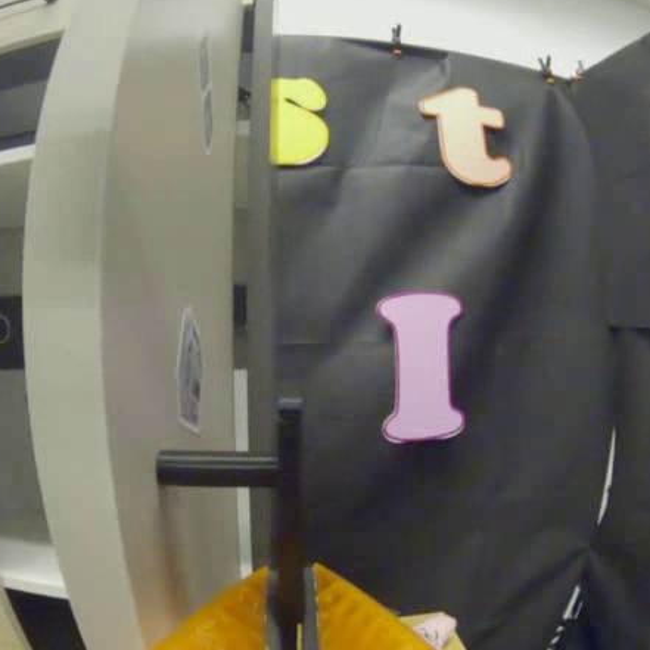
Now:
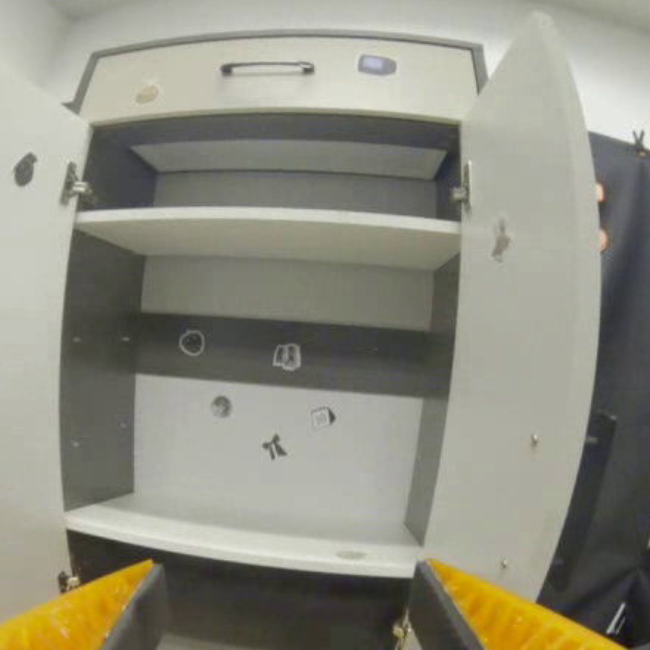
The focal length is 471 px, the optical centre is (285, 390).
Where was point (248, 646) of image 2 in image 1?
out of view
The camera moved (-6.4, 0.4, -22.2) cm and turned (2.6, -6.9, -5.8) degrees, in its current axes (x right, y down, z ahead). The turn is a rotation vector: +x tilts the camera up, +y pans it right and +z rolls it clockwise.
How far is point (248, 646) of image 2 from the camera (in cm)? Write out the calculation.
Match in image 1: out of view, so can't triangulate
Estimated depth ≈ 66.2 cm
